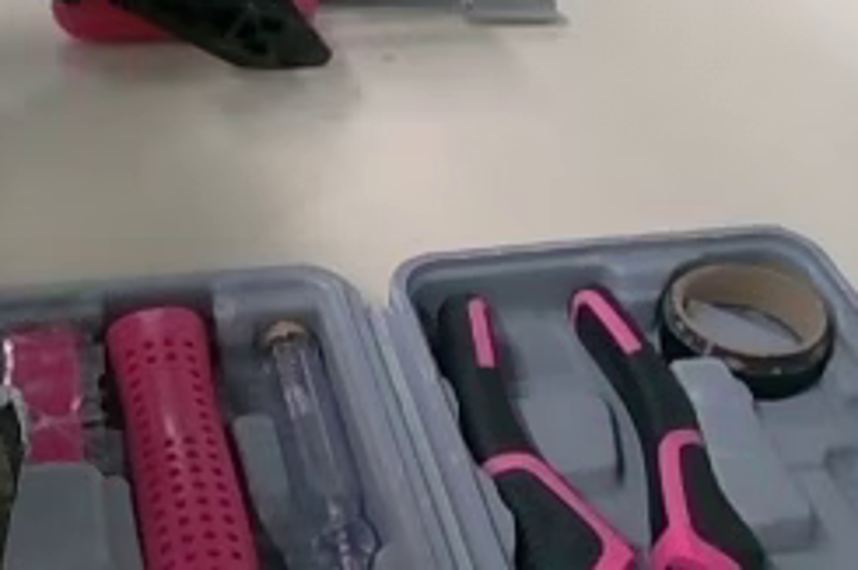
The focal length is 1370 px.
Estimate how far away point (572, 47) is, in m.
0.485
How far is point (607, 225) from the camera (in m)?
0.404
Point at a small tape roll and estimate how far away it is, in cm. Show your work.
Position in the image: (723, 285)
Edges: (673, 276), (826, 362)
Size in pixels = sqrt((826 - 673)^2 + (362 - 276)^2) = 176 px
Real size ≈ 4.2 cm
Distance from the camera = focal length * real size / size in pixels = 1370 * 4.2 / 176 = 32.7 cm
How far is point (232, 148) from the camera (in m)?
0.417
